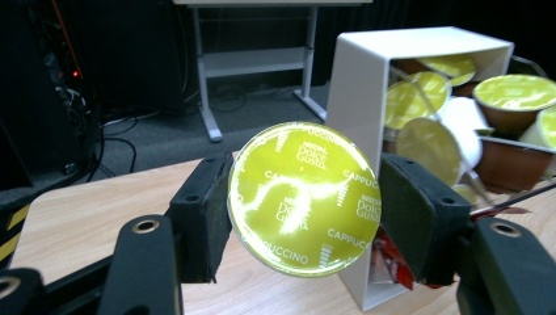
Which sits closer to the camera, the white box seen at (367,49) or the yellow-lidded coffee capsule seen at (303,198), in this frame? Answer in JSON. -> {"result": "yellow-lidded coffee capsule"}
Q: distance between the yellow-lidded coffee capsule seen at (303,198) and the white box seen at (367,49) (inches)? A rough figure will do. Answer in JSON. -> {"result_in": 7}
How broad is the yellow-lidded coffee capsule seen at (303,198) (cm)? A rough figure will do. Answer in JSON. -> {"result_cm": 5}
